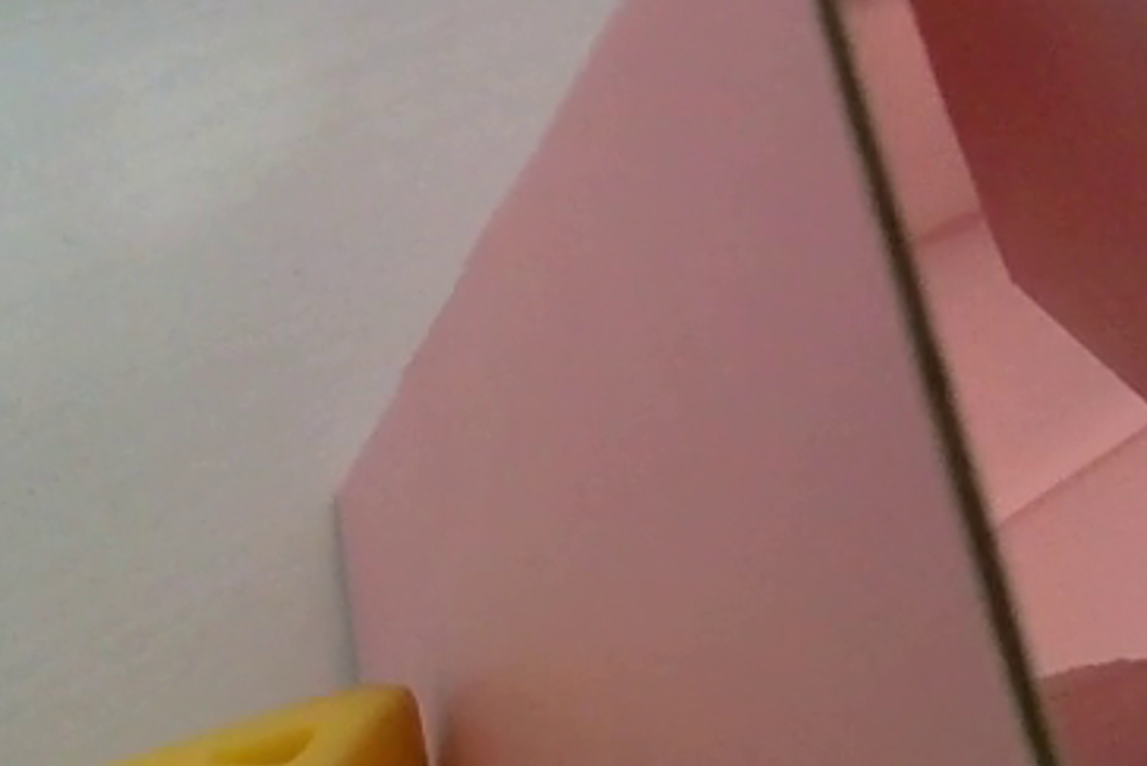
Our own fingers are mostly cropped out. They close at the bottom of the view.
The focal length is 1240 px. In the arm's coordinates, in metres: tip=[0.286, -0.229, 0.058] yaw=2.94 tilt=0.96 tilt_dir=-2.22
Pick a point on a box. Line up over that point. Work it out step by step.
Box: pixel (694, 483)
Spot straight below the gripper: (554, 757)
Offset right in the image ~ -0.023 m (measured in the arm's xy plane; from this camera angle, the point appears right of the landing spot)
Offset up in the image ~ 0.012 m
Image right, in the arm's axes = (cos(yaw), sin(yaw)) = (cos(2.94), sin(2.94)) = (-0.980, 0.200)
Image up, in the arm's axes = (-sin(yaw), cos(yaw)) = (-0.200, -0.980)
Move = offset right * image right + offset up * image up = -0.023 * (-0.980, 0.200) + 0.012 * (-0.200, -0.980) = (0.020, -0.016) m
Goal = tip + move = (0.286, -0.229) + (0.020, -0.016) = (0.306, -0.245) m
Length of the move = sqrt(0.020**2 + (-0.016)**2) = 0.026 m
Already lined up (within 0.02 m)? 0.026 >= 0.02, so no
